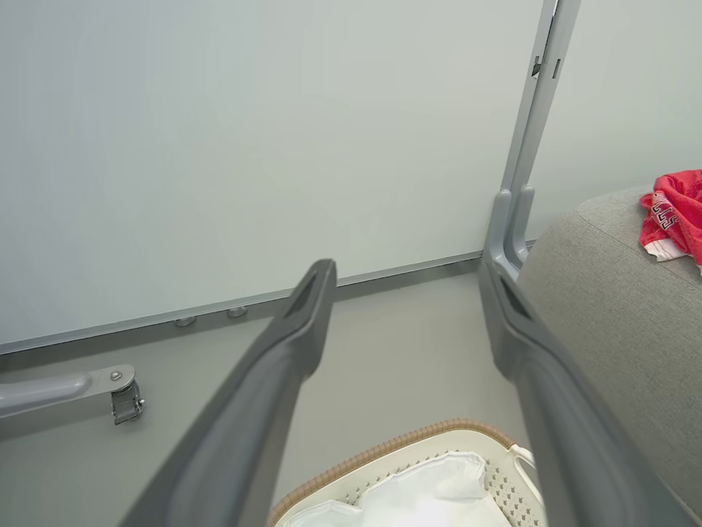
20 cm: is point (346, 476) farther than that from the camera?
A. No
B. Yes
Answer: B.
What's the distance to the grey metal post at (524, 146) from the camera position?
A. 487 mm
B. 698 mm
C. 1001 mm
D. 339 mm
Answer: B.
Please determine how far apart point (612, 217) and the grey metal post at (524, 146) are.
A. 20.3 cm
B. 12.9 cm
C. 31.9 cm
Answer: C.
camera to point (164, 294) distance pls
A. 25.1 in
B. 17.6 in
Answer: A.
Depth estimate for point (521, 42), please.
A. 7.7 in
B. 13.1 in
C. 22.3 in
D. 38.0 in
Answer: C.
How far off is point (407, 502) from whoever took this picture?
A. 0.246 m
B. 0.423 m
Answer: B.
